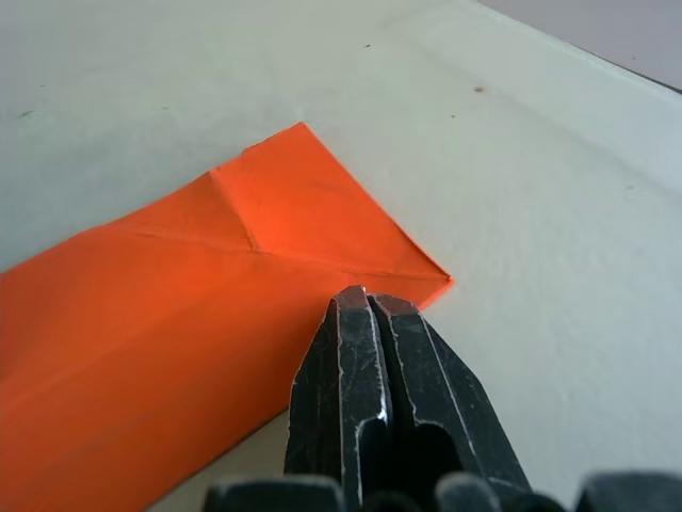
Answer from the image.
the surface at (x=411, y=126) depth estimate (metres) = 0.15
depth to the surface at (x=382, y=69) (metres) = 0.18
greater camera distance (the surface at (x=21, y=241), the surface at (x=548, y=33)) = surface at (x=548, y=33)
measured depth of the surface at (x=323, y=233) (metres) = 0.12
